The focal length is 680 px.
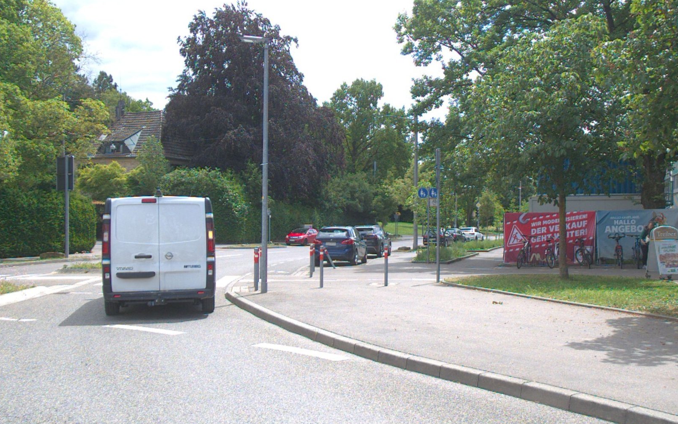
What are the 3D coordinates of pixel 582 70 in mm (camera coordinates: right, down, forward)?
(5676, -3143, 15978)

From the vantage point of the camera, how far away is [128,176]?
181ft

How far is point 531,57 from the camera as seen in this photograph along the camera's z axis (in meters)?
17.0

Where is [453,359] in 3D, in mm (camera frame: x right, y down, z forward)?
(1168, 1439, 6974)

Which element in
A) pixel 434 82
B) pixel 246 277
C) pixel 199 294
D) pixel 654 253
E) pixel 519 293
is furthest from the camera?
pixel 434 82

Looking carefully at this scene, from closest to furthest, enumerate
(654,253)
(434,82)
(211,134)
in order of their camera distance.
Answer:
1. (654,253)
2. (434,82)
3. (211,134)

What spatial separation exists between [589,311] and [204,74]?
2375 inches

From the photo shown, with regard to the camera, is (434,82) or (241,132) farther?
(241,132)

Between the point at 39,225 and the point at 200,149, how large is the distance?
27.6 meters

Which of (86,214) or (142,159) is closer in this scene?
(86,214)

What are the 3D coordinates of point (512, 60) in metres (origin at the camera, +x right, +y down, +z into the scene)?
(4.31, -3.59, 17.03)

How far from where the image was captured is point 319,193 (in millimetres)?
71637

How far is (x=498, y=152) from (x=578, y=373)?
12530 millimetres

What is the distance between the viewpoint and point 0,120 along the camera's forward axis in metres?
25.6

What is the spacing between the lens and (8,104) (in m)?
31.2

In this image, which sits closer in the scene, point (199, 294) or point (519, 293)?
point (199, 294)

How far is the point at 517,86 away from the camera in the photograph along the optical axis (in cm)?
1659

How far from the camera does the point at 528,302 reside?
1167 cm

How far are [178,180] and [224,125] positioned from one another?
7388 mm

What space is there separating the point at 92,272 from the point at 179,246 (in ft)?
39.9

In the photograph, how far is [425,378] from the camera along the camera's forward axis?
6.69 meters

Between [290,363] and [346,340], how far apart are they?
42.9 inches

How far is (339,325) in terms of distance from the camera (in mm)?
9346
